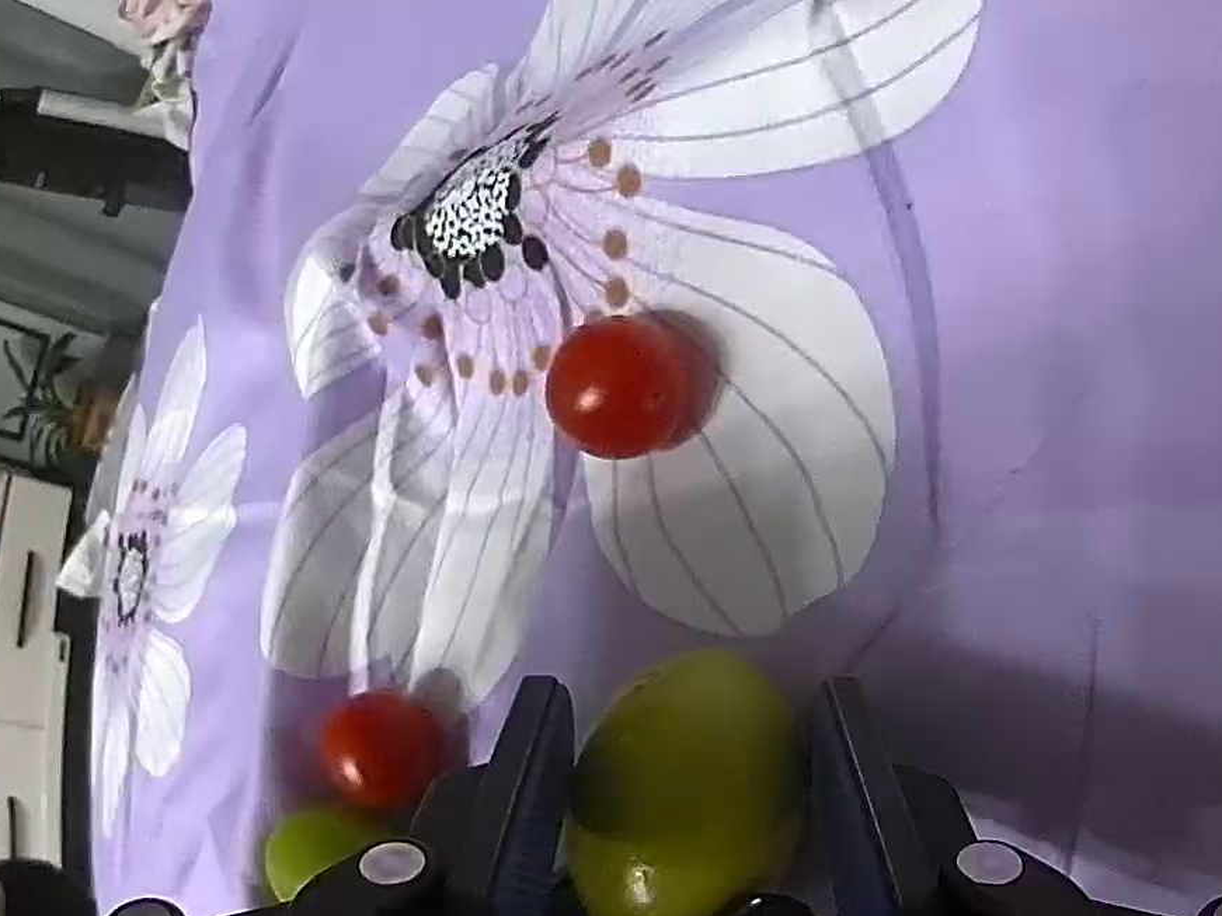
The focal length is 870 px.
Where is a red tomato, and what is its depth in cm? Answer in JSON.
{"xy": [619, 382], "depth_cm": 15.1}
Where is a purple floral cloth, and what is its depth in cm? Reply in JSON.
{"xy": [1180, 39], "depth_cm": 9.5}
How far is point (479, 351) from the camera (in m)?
0.20
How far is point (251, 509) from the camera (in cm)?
27.6
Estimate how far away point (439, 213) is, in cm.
18.3
